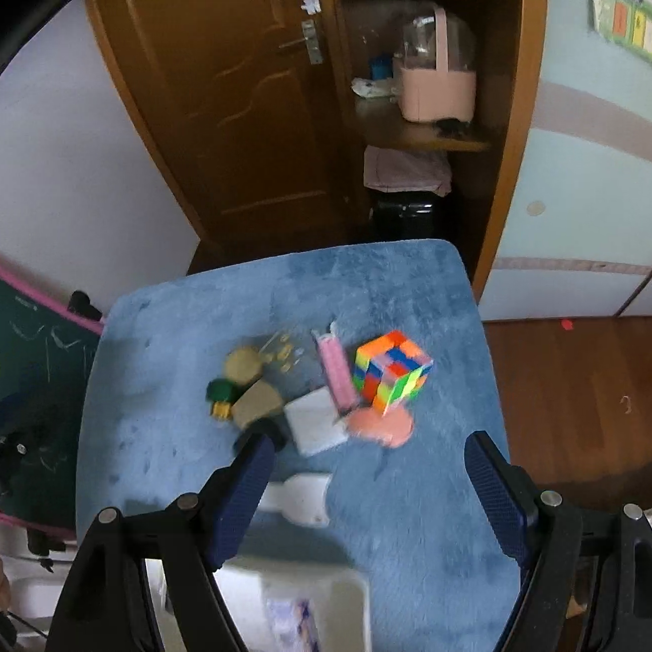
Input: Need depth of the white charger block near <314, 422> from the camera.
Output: 31.2 centimeters
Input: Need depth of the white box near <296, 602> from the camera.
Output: 22.4 centimeters
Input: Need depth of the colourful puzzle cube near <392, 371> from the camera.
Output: 28.5 centimeters
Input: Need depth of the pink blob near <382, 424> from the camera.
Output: 30.9 centimeters
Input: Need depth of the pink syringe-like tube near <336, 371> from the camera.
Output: 34.2 centimeters
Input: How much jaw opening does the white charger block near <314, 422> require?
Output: 5.5 centimeters
